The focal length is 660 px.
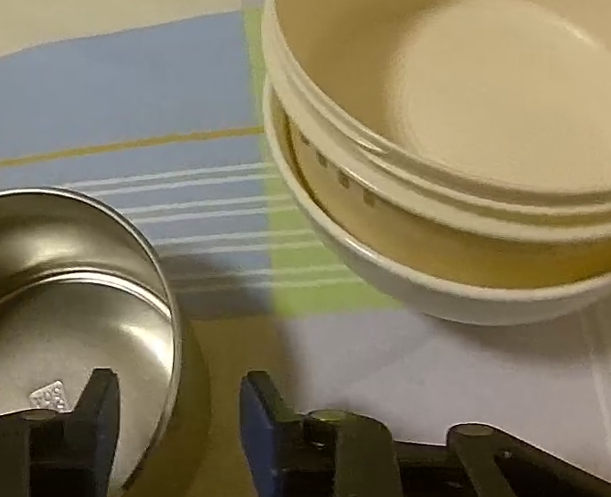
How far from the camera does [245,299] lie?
0.708ft

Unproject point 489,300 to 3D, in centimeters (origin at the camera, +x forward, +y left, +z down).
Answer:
(14.3, -4.1, 1.1)

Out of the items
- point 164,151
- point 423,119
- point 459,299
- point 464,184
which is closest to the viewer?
point 464,184

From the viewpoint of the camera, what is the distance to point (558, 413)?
18.7 cm

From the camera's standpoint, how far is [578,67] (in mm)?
190

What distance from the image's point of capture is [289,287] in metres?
0.216

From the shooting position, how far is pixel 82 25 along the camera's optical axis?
0.294m

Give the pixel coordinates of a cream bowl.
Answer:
(500,57)

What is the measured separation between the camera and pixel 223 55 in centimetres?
27.1

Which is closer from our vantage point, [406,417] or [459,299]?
[459,299]

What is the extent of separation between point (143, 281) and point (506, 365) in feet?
0.383

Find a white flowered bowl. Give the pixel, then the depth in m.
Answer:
[464, 289], 0.143 m

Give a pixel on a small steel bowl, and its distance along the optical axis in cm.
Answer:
[36,289], 21.8 cm

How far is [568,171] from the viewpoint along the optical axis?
18.5 centimetres

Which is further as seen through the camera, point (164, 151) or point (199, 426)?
point (164, 151)

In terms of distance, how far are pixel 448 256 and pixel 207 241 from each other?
0.111 m

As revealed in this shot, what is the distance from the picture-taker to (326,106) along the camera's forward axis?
0.424 feet

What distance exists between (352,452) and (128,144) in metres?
0.194

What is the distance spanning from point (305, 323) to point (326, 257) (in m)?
0.024

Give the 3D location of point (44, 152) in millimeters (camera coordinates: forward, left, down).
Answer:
(256, 106, -39)
